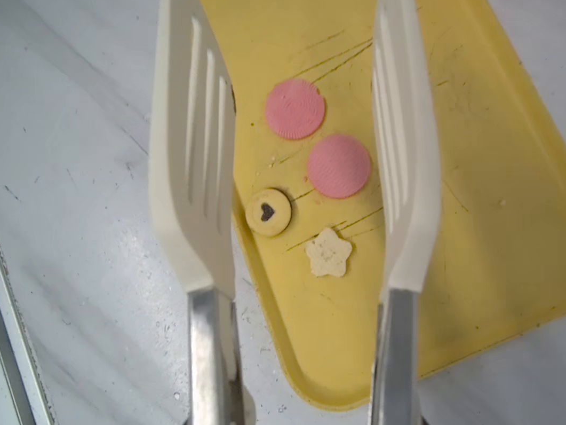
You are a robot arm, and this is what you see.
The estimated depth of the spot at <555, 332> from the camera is 8.4 inches.
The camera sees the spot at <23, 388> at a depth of 9.7 inches.
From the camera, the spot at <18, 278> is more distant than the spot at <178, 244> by 7.3 inches.
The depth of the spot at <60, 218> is 10.6 inches.
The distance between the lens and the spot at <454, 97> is 9.9 inches.
